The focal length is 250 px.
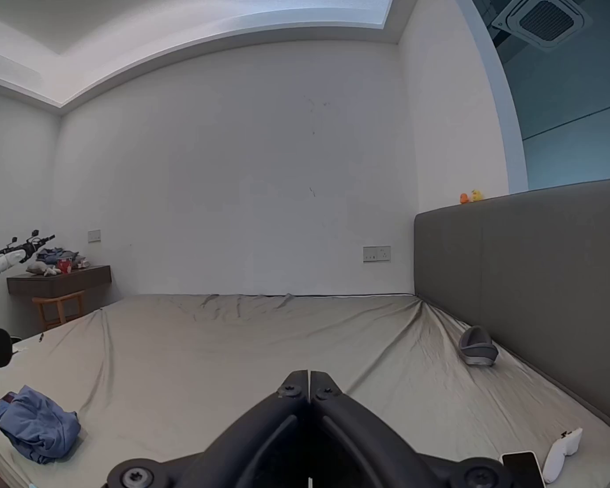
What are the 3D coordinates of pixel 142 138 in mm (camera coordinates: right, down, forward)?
(-1244, -838, 1575)

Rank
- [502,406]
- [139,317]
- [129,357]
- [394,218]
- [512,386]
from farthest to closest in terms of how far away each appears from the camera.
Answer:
[394,218] → [139,317] → [129,357] → [512,386] → [502,406]

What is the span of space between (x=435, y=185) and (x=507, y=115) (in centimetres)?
63.0

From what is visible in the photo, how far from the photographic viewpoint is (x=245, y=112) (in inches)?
61.09

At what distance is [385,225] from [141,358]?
4.816 ft

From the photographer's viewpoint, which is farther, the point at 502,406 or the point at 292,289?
the point at 292,289

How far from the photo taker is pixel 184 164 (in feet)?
5.153

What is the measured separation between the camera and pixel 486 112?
734 mm

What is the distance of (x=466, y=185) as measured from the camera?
958 mm

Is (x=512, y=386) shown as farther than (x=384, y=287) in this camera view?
No

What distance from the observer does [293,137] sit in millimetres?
1546

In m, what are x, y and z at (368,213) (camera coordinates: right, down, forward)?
(0.401, -0.193, 1.540)

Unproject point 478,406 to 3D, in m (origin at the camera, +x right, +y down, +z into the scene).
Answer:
(0.386, 0.351, 0.383)

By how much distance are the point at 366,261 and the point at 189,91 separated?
1.801 m

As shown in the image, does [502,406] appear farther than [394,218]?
No

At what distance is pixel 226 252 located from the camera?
157.5 cm

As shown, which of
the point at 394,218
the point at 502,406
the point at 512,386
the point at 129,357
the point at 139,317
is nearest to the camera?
the point at 502,406

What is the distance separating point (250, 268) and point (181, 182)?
0.782 meters

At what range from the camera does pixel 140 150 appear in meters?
1.578

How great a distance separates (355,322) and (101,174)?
2209 mm

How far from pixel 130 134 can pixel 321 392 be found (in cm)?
226.5

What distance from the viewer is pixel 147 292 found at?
1.610m

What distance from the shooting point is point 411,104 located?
1.471 meters
